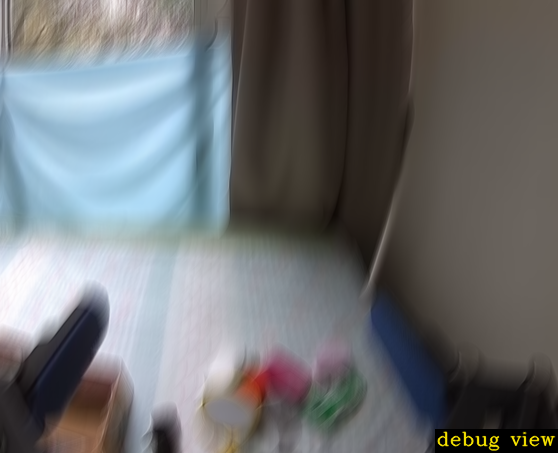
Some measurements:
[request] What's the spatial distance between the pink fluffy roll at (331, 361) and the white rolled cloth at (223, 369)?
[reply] 21.6 centimetres
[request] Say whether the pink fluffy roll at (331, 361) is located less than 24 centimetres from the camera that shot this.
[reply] no
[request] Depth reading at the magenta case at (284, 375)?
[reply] 55.1 centimetres
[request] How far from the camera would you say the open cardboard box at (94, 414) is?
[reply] 43.1 centimetres
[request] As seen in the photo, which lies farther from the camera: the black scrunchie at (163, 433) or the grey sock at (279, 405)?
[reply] the grey sock
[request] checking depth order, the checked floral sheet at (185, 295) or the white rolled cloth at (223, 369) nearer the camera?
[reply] the white rolled cloth
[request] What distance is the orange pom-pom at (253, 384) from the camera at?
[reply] 50.9 centimetres
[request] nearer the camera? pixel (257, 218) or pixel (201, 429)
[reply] pixel (201, 429)
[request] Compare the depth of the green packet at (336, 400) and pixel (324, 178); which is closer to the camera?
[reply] the green packet at (336, 400)
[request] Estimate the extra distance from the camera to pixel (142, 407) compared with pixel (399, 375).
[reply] 38.0 centimetres
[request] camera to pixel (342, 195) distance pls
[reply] 105.9 centimetres
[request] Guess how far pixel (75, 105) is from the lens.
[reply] 91.2 centimetres
